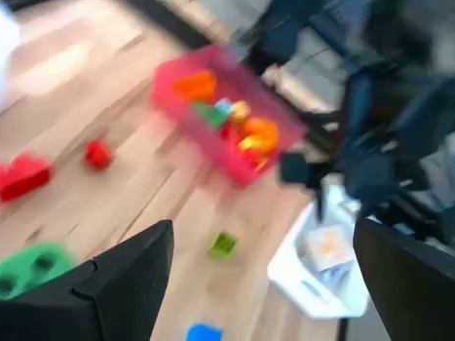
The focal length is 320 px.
the green die seen at (x=221, y=250) position wrt fingertips - left 36 mm, down 203 mm and forward 298 mm
